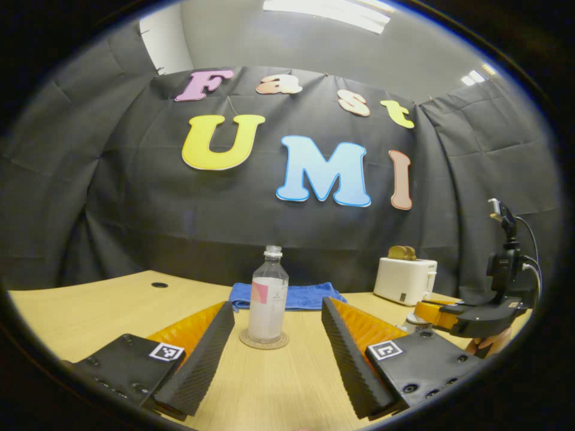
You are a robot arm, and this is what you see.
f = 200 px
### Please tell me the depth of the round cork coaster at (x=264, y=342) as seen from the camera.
10.9 in

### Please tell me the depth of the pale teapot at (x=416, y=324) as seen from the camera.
8.9 in

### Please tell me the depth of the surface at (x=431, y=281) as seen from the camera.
18.3 in

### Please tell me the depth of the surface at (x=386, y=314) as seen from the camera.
16.9 in

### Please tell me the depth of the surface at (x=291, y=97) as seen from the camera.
30.1 in

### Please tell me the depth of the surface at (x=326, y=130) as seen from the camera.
29.9 in

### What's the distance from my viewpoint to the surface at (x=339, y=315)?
4.3 in

